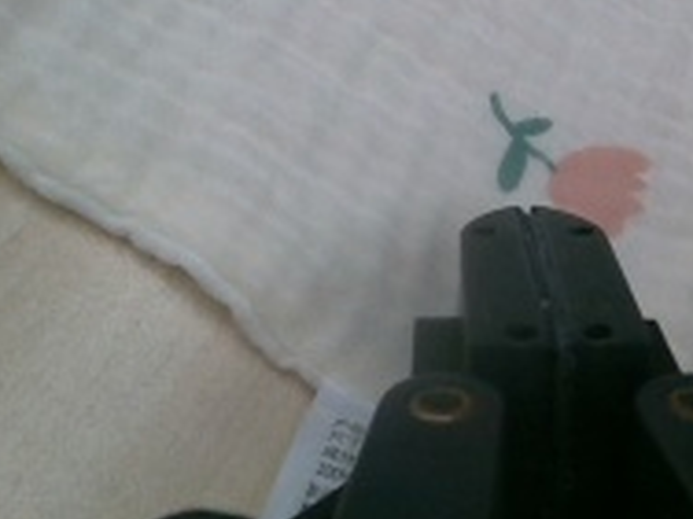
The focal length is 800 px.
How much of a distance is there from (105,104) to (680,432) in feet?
0.290

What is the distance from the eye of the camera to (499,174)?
4.79 inches

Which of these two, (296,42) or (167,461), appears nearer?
(167,461)

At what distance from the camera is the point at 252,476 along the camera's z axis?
0.332 feet

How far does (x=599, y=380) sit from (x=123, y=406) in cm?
5.8

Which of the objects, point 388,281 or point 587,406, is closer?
point 587,406

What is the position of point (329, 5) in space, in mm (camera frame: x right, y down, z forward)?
(-2, -41, 128)

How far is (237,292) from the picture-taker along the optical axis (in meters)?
0.109

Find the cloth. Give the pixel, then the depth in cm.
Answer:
(315,23), 12.6 cm

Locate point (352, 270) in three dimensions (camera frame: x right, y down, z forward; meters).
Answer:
(0.001, 0.001, 0.113)

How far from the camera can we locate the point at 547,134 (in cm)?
12.5

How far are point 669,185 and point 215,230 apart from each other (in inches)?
2.83

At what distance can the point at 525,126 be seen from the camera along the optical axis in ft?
0.411

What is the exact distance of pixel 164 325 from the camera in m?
0.106

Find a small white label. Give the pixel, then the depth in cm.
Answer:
[326,461], 10.4 cm

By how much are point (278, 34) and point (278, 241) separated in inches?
1.35

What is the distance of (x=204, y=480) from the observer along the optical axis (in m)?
0.100

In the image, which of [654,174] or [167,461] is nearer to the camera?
[167,461]

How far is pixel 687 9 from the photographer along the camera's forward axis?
0.139m
